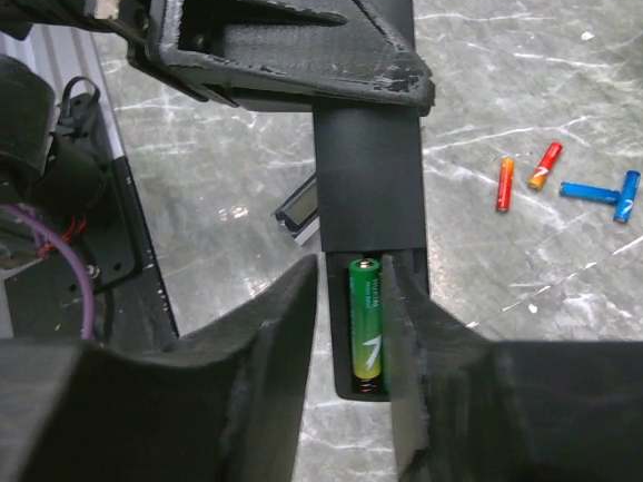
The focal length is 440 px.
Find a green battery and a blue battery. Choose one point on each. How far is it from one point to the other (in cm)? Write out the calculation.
Green battery: pixel (364, 271), depth ≈ 14.9 cm
Blue battery: pixel (624, 208), depth ≈ 33.1 cm
Gap in the image plane ≈ 20.0 cm
Depth gap = 33.1 - 14.9 = 18.2 cm
Total distance = sqrt(gap in the image plane^2 + depth gap^2) = sqrt(20.0^2 + 18.2^2) = 27.0 cm
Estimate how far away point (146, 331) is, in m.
0.35
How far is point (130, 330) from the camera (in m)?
0.35
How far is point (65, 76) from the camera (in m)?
0.45
